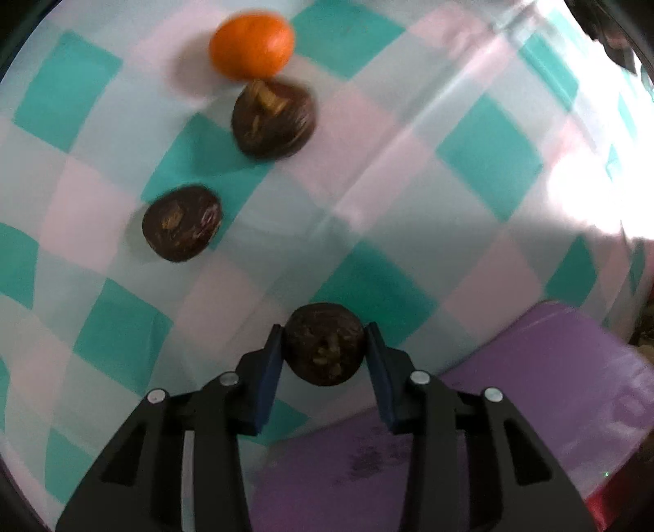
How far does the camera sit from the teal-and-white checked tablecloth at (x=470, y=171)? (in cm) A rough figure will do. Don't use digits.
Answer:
Thirteen centimetres
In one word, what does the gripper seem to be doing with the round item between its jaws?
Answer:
Grasping
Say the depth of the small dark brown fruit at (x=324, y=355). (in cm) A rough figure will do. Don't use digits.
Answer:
Eleven centimetres
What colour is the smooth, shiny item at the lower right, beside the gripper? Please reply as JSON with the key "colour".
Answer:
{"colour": "purple"}
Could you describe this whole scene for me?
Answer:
A black two-fingered gripper reaches over a shiny checked cloth in teal, white and pale pink, with a dark brown round item between its fingertips. Two similar dark items and a small orange fruit lie further up the cloth. A smooth purple object sits at the lower right, and bright light glares off the cloth on the right side.
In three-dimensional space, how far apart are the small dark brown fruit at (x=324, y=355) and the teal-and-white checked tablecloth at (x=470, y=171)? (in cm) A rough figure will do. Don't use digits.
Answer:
Fourteen centimetres
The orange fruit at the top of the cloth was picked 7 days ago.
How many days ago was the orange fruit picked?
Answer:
The orange fruit was picked 7 days ago.
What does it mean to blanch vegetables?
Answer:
Boiling them briefly, then cooling them in ice water
